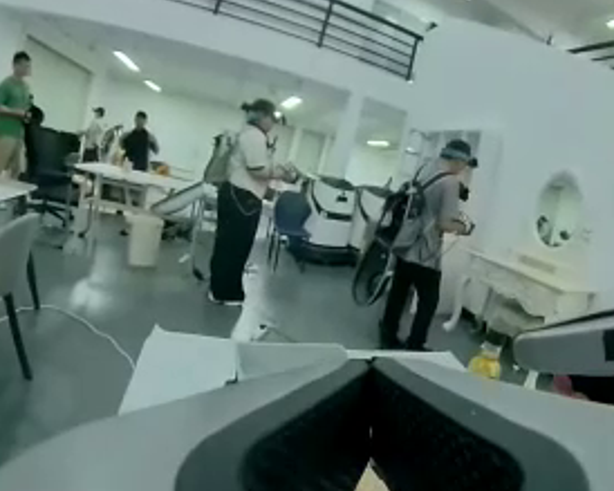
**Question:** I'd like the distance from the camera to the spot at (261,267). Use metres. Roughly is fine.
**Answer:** approximately 3.8 metres

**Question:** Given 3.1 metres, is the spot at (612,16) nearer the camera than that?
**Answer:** no

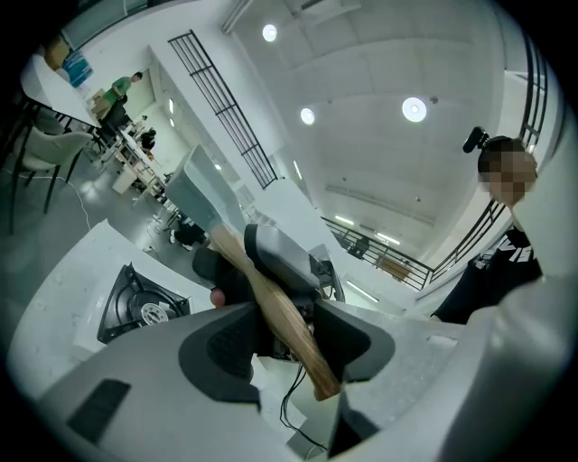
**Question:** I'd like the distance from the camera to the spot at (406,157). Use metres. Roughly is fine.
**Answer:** approximately 3.3 metres

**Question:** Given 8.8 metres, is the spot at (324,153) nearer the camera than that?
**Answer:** yes

